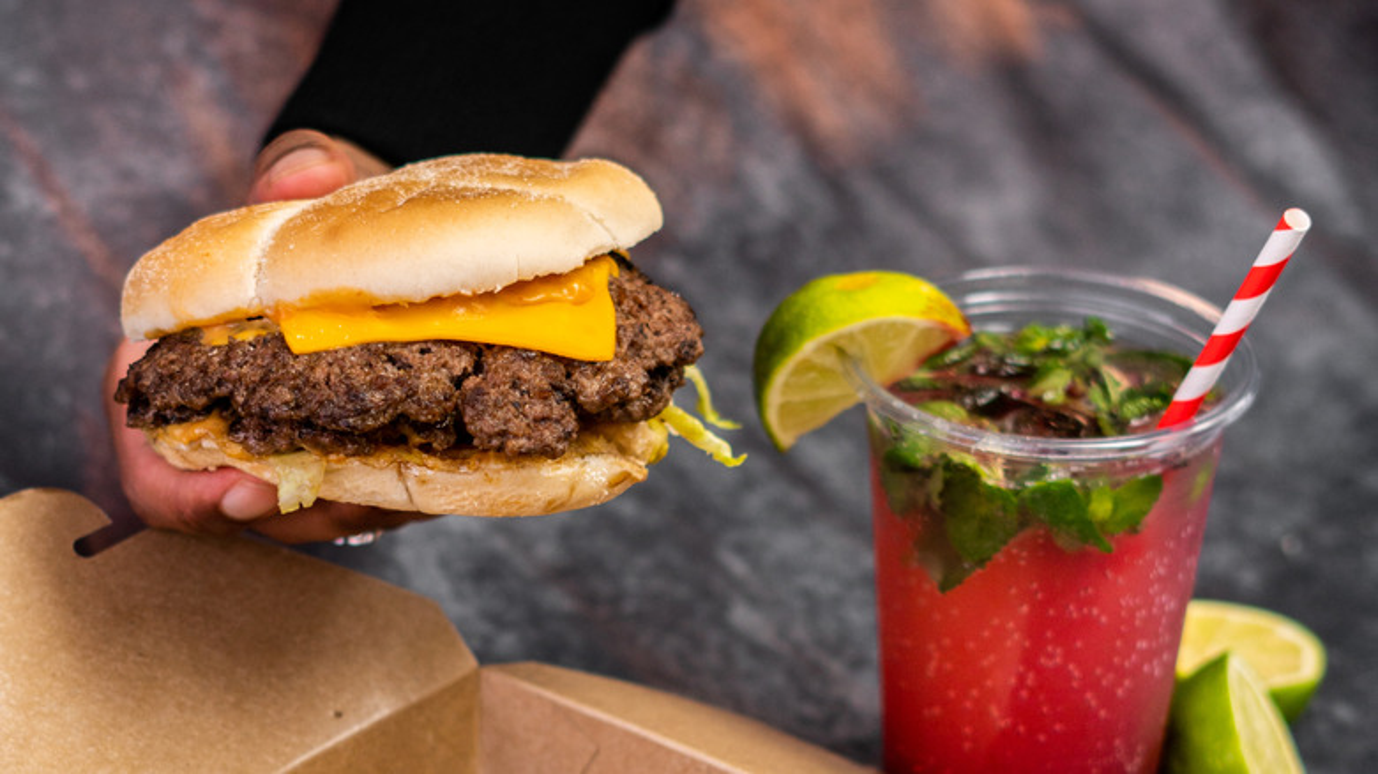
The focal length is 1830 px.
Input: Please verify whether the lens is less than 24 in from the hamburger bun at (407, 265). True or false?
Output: True.
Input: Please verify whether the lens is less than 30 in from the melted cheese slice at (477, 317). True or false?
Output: True.
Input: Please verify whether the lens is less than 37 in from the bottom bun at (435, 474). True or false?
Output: True.
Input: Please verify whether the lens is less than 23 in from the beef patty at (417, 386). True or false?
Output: True.
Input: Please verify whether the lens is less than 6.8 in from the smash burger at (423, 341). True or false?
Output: False.
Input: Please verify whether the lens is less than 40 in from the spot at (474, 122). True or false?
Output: True.
